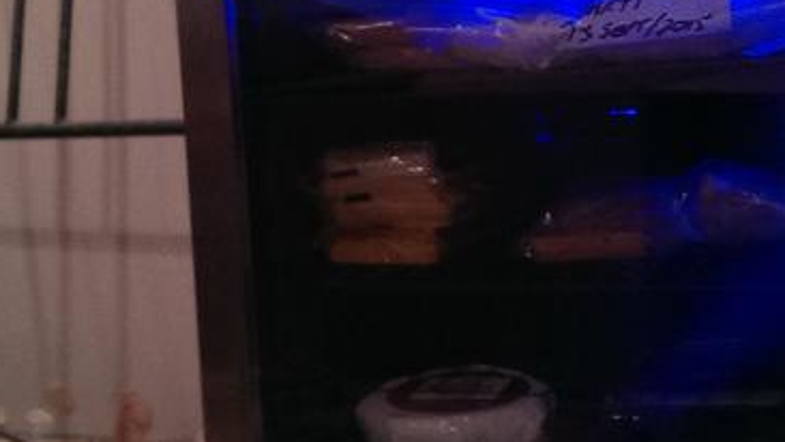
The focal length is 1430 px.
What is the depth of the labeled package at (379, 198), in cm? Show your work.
Edges: (319, 204), (458, 204)
Actual span ≈ 9.9 cm
Span in pixels = 458 − 319 = 139 px
Distance = focal length × actual span / span in pixels = 1430 × 9.9 / 139 = 101.8 cm
